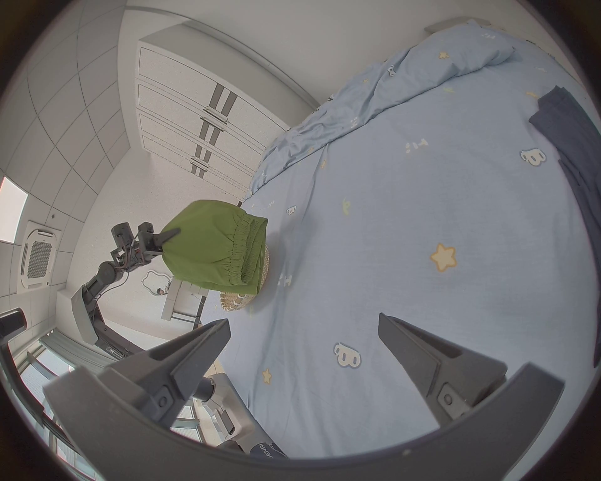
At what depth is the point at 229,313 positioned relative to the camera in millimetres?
598

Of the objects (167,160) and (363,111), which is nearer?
(363,111)

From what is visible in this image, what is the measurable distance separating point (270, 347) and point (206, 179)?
7.733 feet

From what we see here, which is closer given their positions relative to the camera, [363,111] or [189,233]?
[189,233]

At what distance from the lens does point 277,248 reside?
505mm

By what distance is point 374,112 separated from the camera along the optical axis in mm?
391

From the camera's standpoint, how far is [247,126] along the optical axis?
1.131m

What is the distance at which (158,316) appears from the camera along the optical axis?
7.407ft

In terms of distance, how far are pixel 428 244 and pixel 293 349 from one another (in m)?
0.309

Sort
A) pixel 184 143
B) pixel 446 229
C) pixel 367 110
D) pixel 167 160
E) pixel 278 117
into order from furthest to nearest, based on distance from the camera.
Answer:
1. pixel 167 160
2. pixel 184 143
3. pixel 278 117
4. pixel 367 110
5. pixel 446 229

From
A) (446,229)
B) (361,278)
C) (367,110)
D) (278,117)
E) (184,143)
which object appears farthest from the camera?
(184,143)

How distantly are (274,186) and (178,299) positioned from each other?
313.4 cm

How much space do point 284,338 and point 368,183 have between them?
0.389 m

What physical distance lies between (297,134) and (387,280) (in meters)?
0.759

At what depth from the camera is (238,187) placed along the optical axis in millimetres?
2054

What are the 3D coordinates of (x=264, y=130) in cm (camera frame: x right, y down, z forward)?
(-28.2, -90.5, 114.6)

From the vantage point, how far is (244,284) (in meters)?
0.369

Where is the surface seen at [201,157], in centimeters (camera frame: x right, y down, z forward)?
(-114.3, -97.4, 158.8)

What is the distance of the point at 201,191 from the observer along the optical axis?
85.31 inches

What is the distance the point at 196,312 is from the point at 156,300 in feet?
2.670

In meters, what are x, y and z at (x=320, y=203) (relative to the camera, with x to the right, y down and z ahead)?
(0.058, -0.104, 0.437)

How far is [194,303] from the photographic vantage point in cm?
279.5

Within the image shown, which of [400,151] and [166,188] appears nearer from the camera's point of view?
[400,151]
